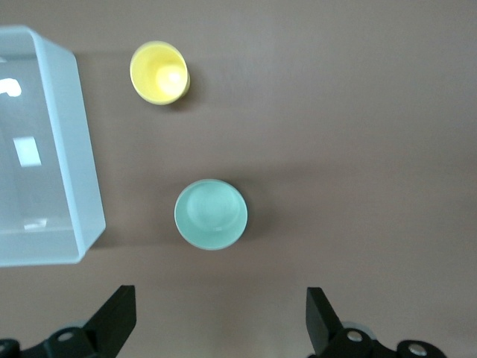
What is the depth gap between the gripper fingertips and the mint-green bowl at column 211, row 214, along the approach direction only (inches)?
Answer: 14.2
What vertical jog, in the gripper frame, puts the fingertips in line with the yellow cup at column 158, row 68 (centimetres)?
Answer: up by 21.4
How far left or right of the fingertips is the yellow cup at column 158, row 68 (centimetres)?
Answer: left by 12.0
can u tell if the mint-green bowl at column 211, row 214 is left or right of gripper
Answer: left
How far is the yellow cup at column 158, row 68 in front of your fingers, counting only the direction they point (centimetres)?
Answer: 30.8
